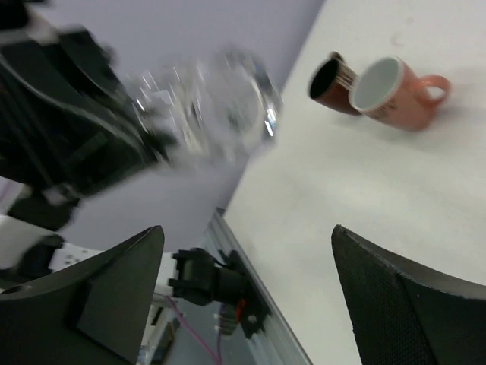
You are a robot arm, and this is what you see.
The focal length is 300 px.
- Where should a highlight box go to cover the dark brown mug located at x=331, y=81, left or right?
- right
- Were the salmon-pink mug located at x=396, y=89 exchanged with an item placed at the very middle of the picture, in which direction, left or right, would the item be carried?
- right
